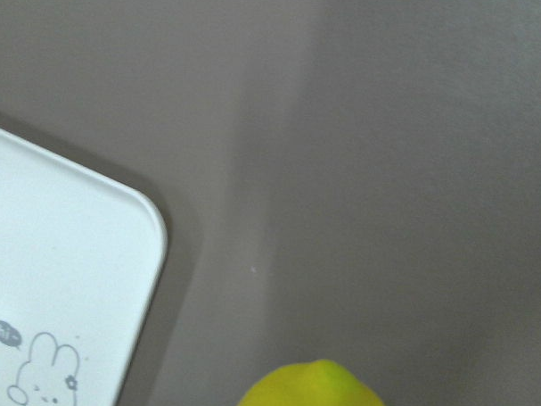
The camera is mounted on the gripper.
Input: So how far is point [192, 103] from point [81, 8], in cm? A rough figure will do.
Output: 11cm
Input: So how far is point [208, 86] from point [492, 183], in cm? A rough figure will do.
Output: 16cm
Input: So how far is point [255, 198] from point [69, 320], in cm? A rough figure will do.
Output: 16cm
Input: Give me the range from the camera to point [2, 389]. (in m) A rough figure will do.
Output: 0.30m
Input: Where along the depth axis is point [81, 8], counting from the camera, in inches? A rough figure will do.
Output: 11in
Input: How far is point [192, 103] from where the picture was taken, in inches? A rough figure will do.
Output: 10in
